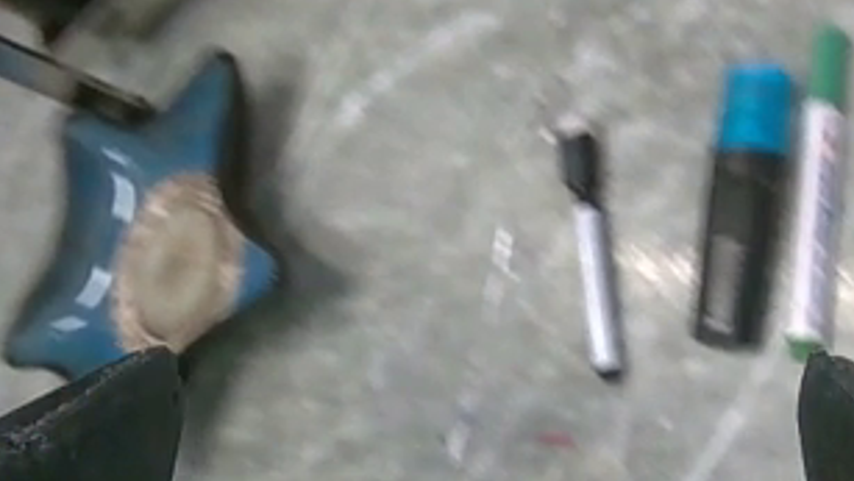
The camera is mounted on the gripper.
will need to grip the blue pen cap, how wide is it

approx. 25 mm

Which lies at a shorter distance from the camera: the blue star-shaped dish or the blue pen cap?

the blue pen cap

